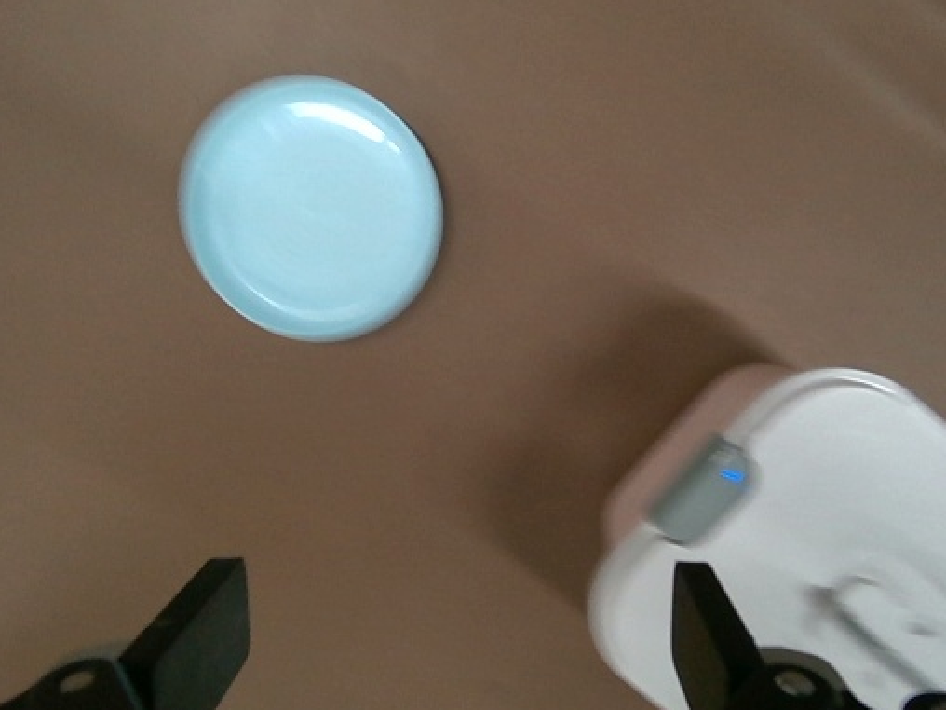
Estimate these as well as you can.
- Quick check: width of the light blue plate?
1) 193 mm 2) 275 mm
- 1)
- Need depth of the light blue plate from the camera.
1) 243 mm 2) 164 mm 3) 528 mm 4) 358 mm
- 3)
